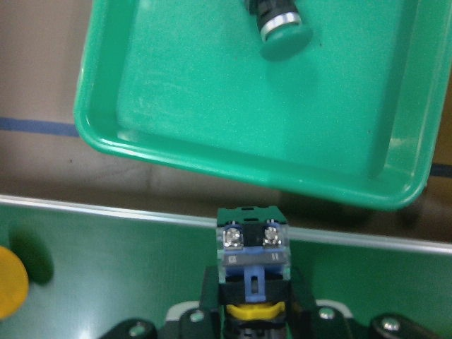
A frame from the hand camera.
1. Where is the yellow-capped push-button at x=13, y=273 located with respect to the camera? Answer as x, y, z in m, with axes x right, y down, z forward.
(-0.122, 0.059, 0.185)
